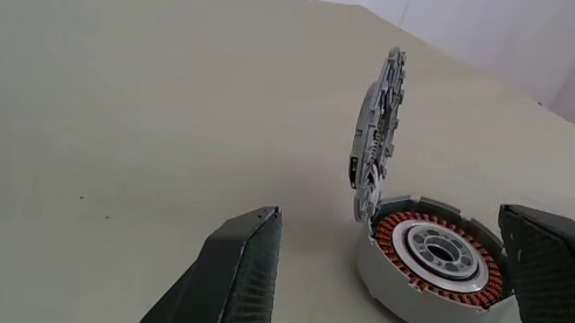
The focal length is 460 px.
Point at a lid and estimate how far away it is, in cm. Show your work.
Pixel: (372, 150)
Edges: (358, 220), (391, 49)
Size in the image = √((391 − 358)² + (220 − 49)²) = 174 px
True size ≈ 8.2 cm
Distance from the camera = focal length × true size / size in the image = 460 × 8.2 / 174 = 21.7 cm
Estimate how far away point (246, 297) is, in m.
0.07
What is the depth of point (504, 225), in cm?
10.4
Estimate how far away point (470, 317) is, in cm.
22.3
